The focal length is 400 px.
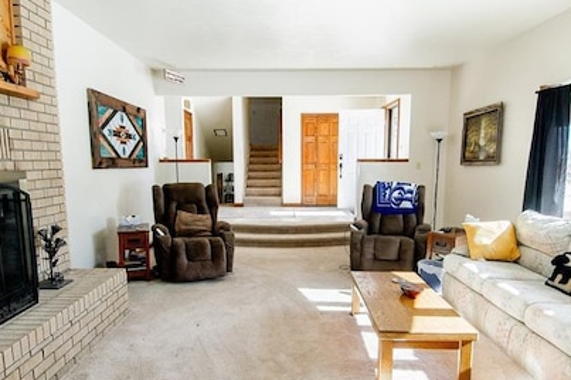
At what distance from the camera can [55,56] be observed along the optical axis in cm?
344

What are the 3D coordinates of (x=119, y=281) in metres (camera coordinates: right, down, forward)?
(-1.30, 0.72, 3.05)

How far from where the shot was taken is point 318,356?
7.96 feet

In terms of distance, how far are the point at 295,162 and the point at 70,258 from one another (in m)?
5.66

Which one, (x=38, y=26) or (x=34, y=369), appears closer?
(x=34, y=369)

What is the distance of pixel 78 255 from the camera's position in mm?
3661

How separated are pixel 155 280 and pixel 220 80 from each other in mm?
3223

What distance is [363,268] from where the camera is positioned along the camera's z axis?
423 cm

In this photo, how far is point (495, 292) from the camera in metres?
2.70

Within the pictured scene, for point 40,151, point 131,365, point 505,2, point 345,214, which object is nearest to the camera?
point 131,365

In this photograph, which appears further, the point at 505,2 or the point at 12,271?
the point at 505,2

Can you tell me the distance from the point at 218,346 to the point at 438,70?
5.19 m

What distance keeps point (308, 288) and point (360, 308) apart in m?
0.75

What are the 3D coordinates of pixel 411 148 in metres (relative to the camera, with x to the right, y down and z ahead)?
(1.92, -0.61, 6.19)

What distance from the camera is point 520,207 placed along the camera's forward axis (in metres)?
4.17

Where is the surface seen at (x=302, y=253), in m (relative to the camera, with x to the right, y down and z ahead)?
(0.23, 0.88, 5.40)

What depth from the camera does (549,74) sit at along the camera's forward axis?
12.6 ft

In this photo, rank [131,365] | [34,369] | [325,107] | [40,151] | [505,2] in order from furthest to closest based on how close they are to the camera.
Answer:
[325,107], [505,2], [40,151], [131,365], [34,369]

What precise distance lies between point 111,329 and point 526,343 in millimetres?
2749

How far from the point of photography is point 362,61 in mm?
5524

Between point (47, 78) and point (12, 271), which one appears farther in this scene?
point (47, 78)

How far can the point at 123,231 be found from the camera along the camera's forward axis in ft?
13.3

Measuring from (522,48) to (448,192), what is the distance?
2.34 metres
